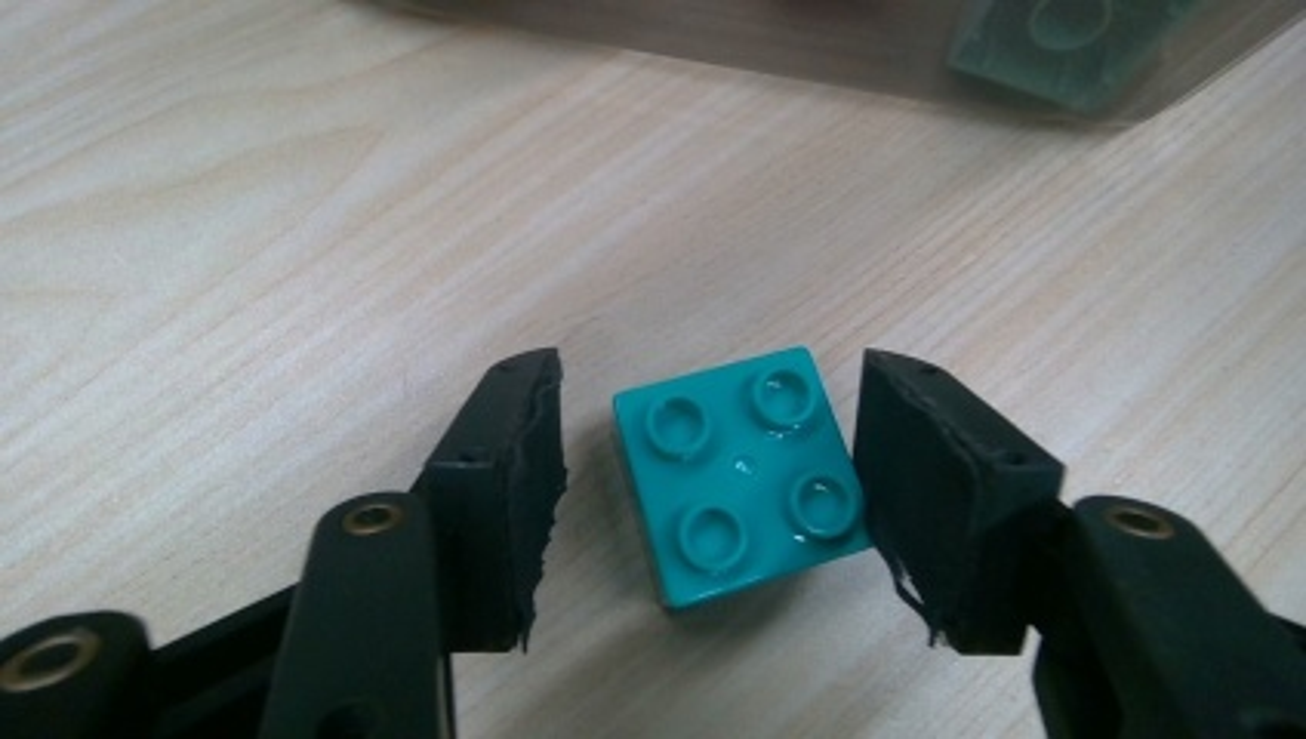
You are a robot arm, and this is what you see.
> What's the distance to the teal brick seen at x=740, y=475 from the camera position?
Approx. 10.0 cm
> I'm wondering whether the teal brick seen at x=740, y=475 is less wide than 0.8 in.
No
